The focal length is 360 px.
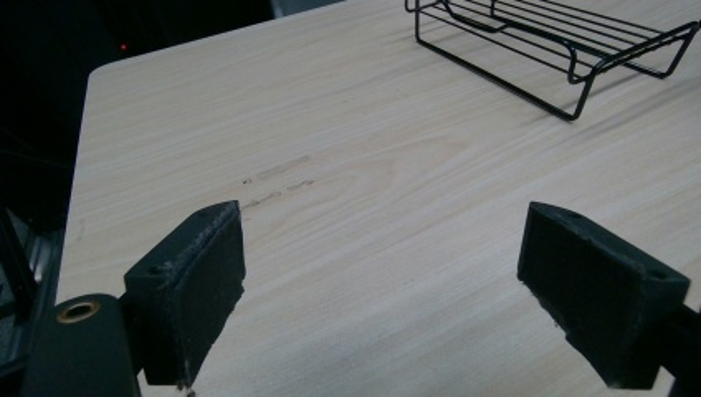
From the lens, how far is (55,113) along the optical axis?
110.9cm

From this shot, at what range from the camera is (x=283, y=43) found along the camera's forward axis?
421mm

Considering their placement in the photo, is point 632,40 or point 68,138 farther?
point 68,138

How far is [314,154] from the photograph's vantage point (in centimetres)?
27.2

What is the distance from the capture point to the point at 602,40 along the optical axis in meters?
0.347

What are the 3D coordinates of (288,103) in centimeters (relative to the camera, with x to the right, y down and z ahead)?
(-5.7, -8.7, 32.6)

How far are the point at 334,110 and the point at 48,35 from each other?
1.151m

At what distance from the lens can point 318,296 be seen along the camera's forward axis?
0.189 meters

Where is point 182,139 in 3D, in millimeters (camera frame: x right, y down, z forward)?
(-144, -51, 306)

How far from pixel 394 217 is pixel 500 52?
0.771 ft

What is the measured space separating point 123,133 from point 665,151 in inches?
16.72

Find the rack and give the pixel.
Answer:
(571, 32)

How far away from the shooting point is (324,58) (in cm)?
38.2

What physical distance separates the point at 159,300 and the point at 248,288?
13.7 centimetres

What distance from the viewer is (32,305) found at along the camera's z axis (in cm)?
99.3

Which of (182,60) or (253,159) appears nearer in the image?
(253,159)

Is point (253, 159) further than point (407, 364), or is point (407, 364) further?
point (253, 159)

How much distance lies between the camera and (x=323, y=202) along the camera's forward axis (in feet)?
0.775
